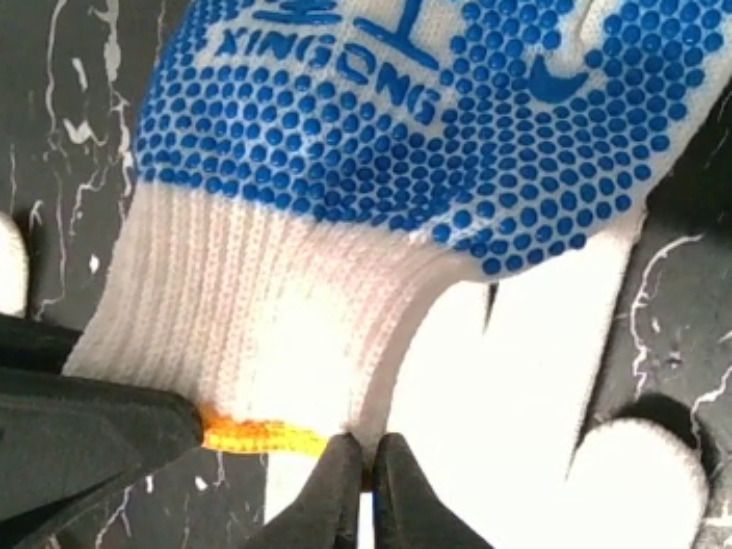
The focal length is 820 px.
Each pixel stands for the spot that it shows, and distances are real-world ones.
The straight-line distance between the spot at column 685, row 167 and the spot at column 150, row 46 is 7 inches.
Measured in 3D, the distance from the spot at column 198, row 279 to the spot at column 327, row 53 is 2 inches.
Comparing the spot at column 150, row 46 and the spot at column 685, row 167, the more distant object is the spot at column 150, row 46.
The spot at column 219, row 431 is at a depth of 6 inches.
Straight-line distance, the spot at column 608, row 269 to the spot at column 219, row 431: 4 inches.
